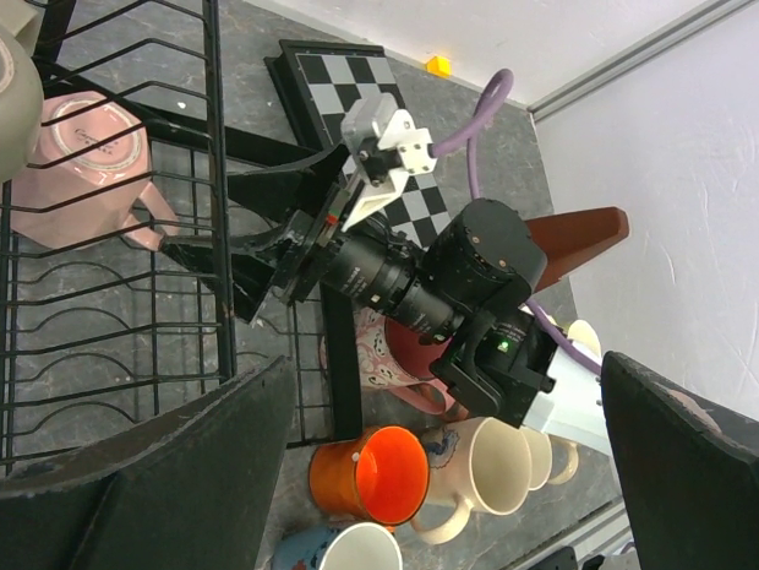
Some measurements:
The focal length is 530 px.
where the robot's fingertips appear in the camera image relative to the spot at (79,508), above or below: Above.
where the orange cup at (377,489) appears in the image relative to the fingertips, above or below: Below.
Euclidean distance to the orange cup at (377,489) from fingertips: 41.5 cm.
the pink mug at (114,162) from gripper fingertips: 30.3 cm.
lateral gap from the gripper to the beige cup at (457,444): Right: 0.7 cm.
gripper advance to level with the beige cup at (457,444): 12.8 cm.
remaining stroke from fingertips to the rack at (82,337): 14.8 cm.
